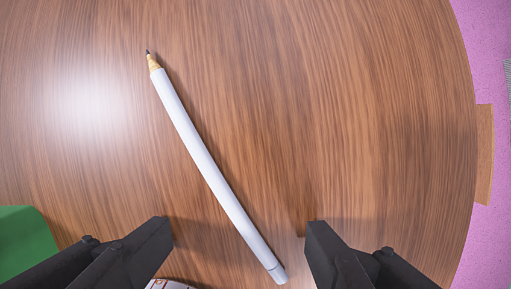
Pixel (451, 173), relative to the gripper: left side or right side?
right
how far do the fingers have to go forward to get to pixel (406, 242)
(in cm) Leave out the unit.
0.6
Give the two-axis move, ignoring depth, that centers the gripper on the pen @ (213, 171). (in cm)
left: 0.9, up: 3.3
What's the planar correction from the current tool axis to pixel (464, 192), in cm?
right: 15.8, up: 1.0
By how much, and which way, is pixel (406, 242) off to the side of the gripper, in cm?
right: 10.3
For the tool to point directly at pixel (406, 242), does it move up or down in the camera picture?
down
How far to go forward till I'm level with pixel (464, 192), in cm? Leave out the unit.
0.6
